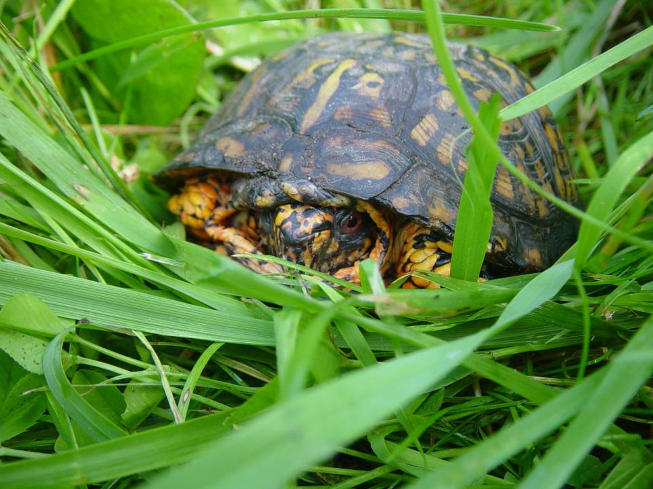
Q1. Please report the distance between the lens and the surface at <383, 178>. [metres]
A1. 0.222 metres

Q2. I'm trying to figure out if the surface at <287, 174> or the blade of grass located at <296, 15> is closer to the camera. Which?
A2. The blade of grass located at <296, 15>

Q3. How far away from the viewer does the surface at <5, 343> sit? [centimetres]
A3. 19.2 centimetres

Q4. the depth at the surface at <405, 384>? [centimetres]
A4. 14.8 centimetres

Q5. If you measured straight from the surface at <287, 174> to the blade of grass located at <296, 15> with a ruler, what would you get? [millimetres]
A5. 53 millimetres

